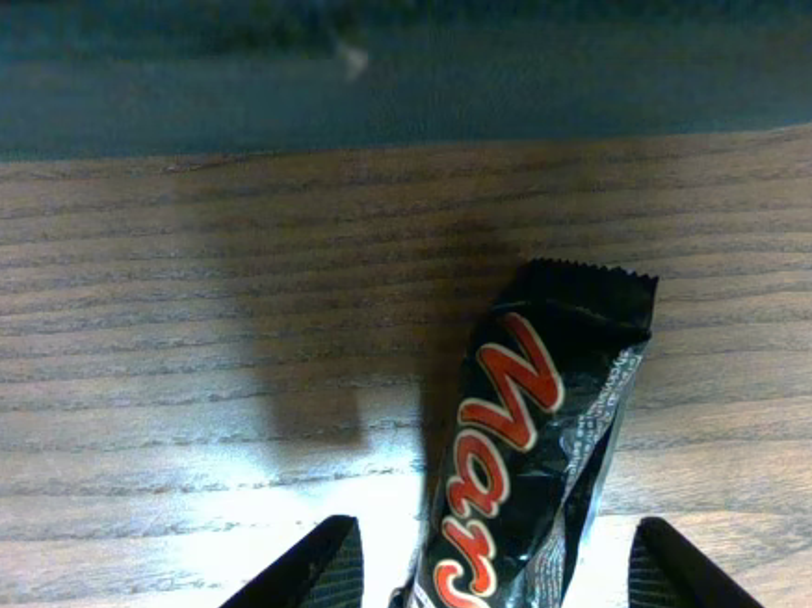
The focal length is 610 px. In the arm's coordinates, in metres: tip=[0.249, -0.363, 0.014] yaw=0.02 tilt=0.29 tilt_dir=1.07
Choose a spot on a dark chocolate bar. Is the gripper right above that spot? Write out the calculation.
Dark chocolate bar: at (558, 341)
Where the gripper would land: (485, 549)
Gap right in the image: about 0.011 m
Gap up in the image: about 0.034 m
Image right, in the arm's axes = (cos(yaw), sin(yaw)) = (cos(0.02), sin(0.02)) = (1.000, 0.020)
Image up, in the arm's axes = (-sin(yaw), cos(yaw)) = (-0.020, 1.000)
Move = gap right * image right + gap up * image up = 0.011 * (1.000, 0.020) + 0.034 * (-0.020, 1.000) = (0.010, 0.034) m
Target = tip + move = (0.249, -0.363) + (0.010, 0.034) = (0.259, -0.329) m
Length of the move = sqrt(0.010^2 + 0.034^2) = 0.035 m
Lined up (within 0.02 m)? 0.035 >= 0.02, so no
